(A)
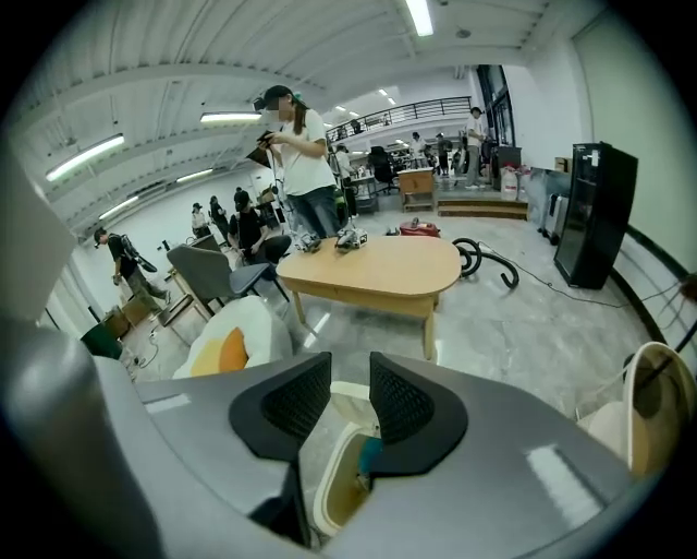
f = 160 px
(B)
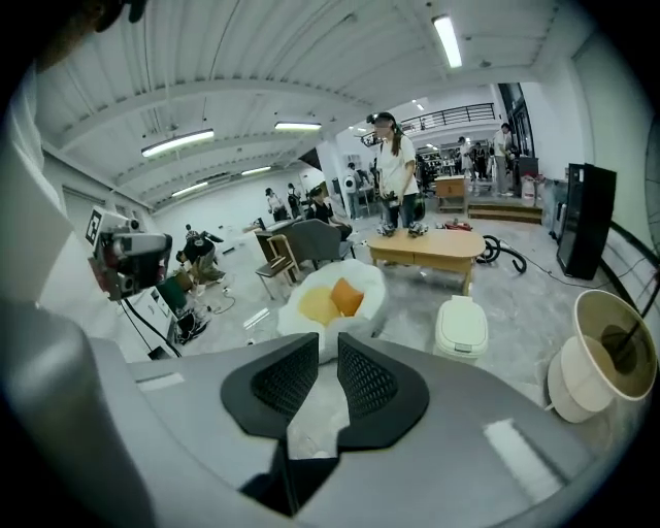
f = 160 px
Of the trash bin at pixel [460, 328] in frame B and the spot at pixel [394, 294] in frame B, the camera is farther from the spot at pixel [394, 294] in frame B.
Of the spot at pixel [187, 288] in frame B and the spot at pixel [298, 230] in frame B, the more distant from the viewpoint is the spot at pixel [187, 288] in frame B.
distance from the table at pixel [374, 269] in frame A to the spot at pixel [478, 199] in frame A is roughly 2.78 metres
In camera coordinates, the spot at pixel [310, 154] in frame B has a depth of 4.98 metres.
